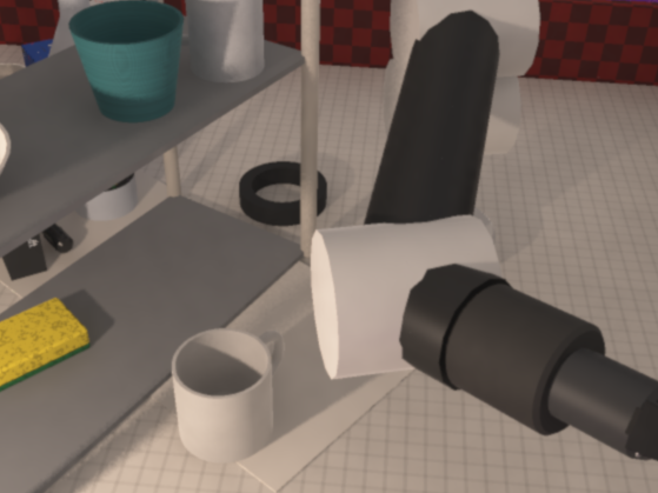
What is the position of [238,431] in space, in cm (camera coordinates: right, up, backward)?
(-7.5, -15.4, -72.8)

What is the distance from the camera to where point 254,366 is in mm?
778

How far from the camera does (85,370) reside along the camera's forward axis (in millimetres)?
824

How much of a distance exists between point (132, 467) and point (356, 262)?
1.029ft

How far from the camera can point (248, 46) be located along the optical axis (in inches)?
30.54

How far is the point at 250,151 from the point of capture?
1.163 metres

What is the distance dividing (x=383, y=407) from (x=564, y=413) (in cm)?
32.9

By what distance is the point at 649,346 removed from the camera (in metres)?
0.879

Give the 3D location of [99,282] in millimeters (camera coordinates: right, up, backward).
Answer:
(-243, -39, -926)

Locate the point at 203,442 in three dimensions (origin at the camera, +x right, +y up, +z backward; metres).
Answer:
(-0.106, -0.166, -0.737)

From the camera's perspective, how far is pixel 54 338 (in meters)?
0.822

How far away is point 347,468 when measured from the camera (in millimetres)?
750

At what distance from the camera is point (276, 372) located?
836 mm

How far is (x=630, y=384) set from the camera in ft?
1.551
